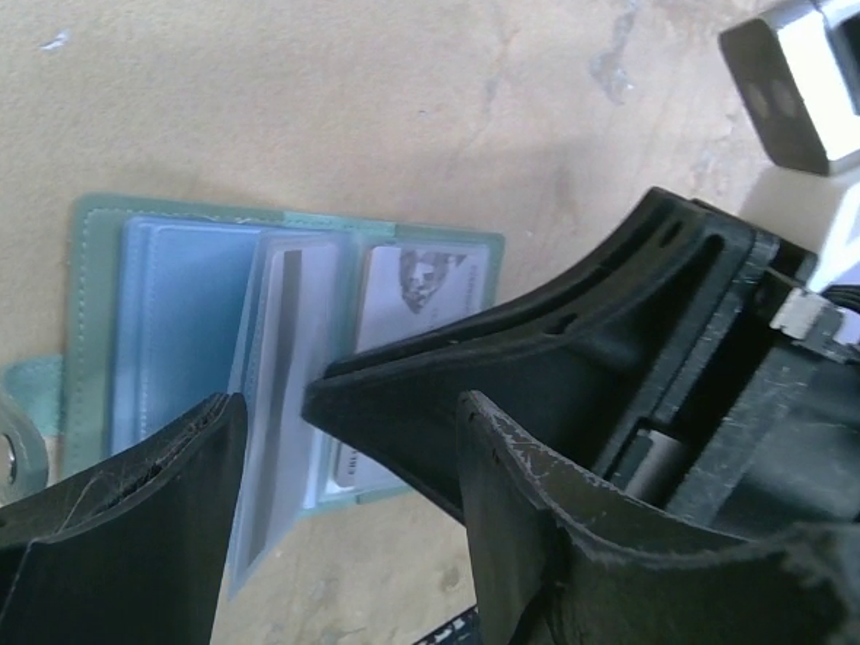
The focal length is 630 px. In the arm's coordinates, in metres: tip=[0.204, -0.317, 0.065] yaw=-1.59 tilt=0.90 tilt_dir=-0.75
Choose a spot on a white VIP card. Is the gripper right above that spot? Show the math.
White VIP card: at (421, 276)
Spot straight below the gripper: (241, 356)
Offset right in the picture ≈ 0.072 m
Offset up in the picture ≈ 0.016 m
Picture right, in the arm's axes = (cos(yaw), sin(yaw)) = (cos(-1.59), sin(-1.59)) = (-0.019, -1.000)
Picture up, in the arm's axes = (-sin(yaw), cos(yaw)) = (1.000, -0.019)
Move = offset right × picture right + offset up × picture up = 0.072 × (-0.019, -1.000) + 0.016 × (1.000, -0.019) = (0.015, -0.072) m
New position = tip + move = (0.204, -0.317) + (0.015, -0.072) = (0.219, -0.389) m
Distance to move = √(0.015² + (-0.072)²) = 0.074 m
Lined up (within 0.02 m)? 0.074 ≥ 0.02, so no
